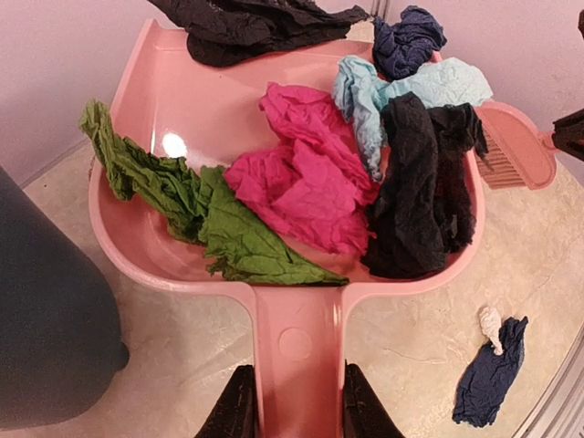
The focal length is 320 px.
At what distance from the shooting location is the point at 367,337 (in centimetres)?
32.3

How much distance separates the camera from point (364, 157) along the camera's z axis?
4.26 inches

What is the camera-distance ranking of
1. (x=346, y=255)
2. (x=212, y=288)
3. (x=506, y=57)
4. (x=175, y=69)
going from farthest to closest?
(x=506, y=57), (x=175, y=69), (x=346, y=255), (x=212, y=288)

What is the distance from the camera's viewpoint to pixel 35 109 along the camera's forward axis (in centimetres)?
36.7

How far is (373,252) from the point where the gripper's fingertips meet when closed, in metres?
0.049

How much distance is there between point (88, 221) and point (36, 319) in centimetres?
26.5

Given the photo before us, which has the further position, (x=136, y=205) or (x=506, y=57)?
(x=506, y=57)

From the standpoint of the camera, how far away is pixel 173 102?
129 mm

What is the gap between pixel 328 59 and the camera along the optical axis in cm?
13.3

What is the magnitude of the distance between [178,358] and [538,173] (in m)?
0.422

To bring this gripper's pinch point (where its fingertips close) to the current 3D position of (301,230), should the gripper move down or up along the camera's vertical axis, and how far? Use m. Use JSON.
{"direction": "up", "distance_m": 0.047}

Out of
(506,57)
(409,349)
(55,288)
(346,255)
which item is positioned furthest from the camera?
(506,57)

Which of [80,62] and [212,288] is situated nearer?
[212,288]

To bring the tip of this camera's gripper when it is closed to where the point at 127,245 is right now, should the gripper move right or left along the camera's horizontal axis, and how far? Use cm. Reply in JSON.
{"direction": "left", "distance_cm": 5.4}

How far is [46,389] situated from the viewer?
6.52 inches

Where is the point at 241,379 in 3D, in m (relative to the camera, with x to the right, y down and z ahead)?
(-0.014, 0.044, 0.081)

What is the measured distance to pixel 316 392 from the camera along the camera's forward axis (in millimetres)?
77

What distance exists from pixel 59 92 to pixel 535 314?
0.751 meters

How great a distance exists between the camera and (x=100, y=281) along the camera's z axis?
281mm

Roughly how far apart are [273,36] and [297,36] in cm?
1.0

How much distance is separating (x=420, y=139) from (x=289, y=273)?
6.0 cm

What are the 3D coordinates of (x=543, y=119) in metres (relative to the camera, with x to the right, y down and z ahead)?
(0.509, -0.202, 0.495)

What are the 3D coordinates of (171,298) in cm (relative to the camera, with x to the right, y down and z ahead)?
(-13.8, 9.0, 34.1)

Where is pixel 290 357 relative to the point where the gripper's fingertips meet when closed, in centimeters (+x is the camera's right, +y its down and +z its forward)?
(-0.2, -1.4, -1.4)

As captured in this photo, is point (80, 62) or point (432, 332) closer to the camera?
point (432, 332)

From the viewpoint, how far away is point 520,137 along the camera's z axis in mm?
243
